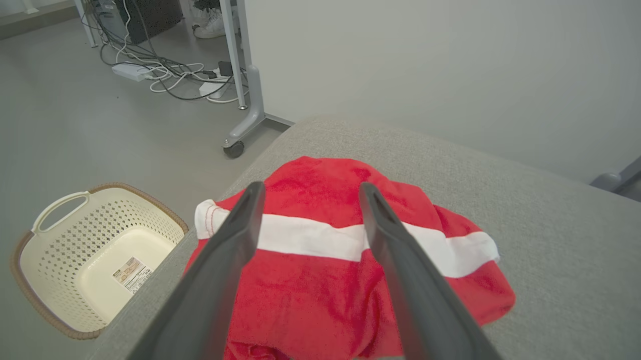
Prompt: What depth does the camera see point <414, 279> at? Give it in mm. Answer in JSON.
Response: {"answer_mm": 63}

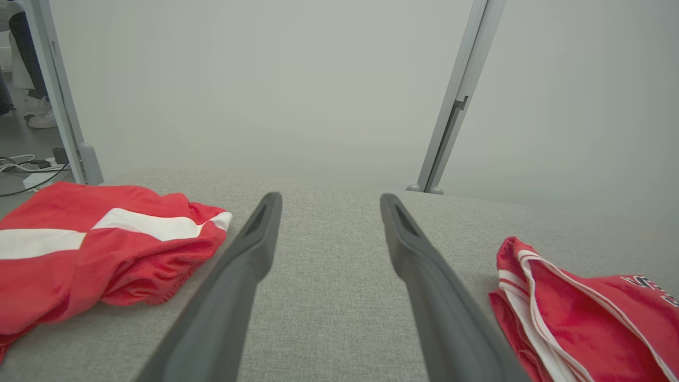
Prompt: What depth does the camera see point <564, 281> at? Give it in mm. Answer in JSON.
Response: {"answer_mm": 209}

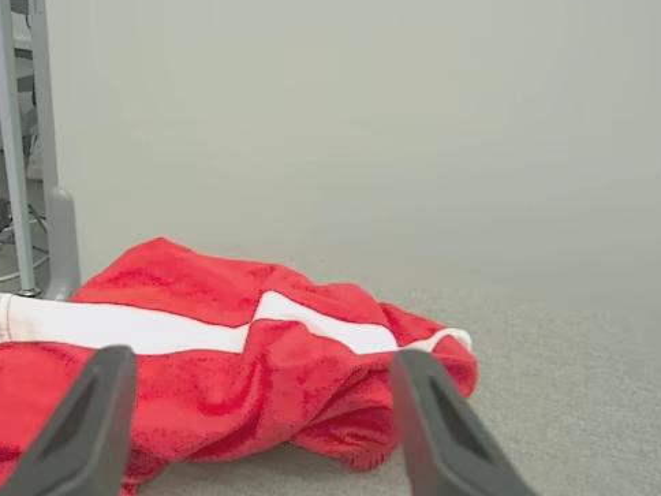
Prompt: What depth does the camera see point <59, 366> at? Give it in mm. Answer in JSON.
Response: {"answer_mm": 291}

